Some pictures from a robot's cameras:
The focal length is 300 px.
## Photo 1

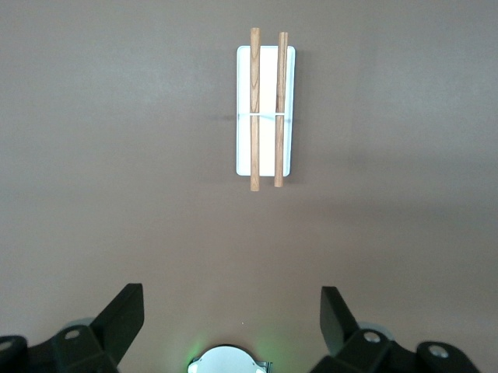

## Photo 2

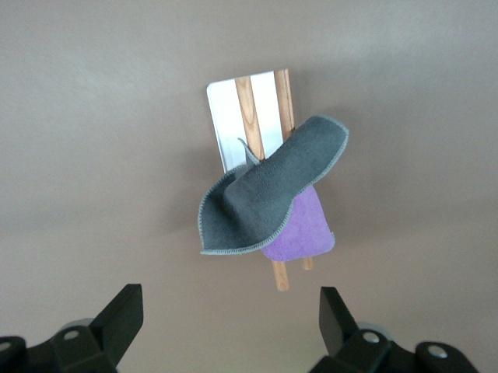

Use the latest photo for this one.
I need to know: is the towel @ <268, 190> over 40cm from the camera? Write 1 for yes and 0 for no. 0
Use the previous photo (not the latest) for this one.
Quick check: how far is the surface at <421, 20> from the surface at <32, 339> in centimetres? 107cm
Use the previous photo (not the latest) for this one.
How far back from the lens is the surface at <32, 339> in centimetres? 72cm
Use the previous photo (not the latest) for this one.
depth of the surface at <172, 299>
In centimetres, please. 68cm
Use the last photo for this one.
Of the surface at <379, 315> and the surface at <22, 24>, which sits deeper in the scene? the surface at <379, 315>
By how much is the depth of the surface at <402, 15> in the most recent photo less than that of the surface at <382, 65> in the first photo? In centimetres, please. 15cm
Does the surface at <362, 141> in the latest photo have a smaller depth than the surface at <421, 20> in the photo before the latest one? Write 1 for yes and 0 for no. 1
